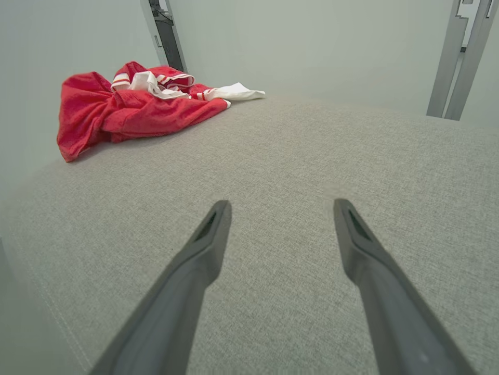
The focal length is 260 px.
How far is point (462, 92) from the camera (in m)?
0.583
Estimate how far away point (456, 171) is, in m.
0.253
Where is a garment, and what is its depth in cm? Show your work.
Pixel: (154, 102)
Endpoints: (147, 68), (165, 134)
Span in the image = √((165 − 147)² + (134 − 68)²) = 68 px
True span ≈ 9.5 cm
Depth = focal length × true span / span in the image = 260 × 9.5 / 68 = 36.3 cm
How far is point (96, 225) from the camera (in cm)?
27.2
